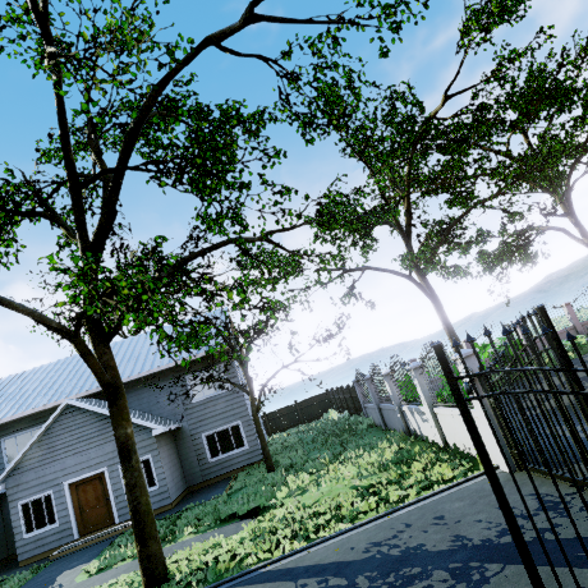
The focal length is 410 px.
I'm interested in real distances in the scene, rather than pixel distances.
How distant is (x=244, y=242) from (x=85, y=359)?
477cm

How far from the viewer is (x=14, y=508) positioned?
16756 mm

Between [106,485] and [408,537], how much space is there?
14455mm

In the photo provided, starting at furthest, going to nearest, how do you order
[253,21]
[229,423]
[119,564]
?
1. [229,423]
2. [119,564]
3. [253,21]

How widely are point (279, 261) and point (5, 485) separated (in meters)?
14.6

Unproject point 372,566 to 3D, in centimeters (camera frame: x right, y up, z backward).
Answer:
(127, -439, -652)

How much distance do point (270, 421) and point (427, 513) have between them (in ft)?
86.8

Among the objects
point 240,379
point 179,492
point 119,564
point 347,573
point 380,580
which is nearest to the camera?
point 380,580

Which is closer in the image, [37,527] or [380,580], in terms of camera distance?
[380,580]

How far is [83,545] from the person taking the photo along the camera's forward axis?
15661mm

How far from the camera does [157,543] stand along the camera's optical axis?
9.36 m

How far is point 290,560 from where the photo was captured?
8054 mm

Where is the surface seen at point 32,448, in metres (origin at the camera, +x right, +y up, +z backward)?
(-10.80, -6.41, -17.34)

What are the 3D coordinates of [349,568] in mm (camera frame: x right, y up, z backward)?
(933, -4568, -6765)

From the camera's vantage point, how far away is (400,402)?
14856mm

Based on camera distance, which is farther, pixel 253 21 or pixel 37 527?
pixel 37 527

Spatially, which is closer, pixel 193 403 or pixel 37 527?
pixel 37 527

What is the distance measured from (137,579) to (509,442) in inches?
363

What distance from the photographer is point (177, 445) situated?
2035cm

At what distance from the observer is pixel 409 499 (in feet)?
29.6

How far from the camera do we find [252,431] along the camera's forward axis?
20.6 meters

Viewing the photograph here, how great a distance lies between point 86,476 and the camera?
1712cm

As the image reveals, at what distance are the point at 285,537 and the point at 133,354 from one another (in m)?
16.6
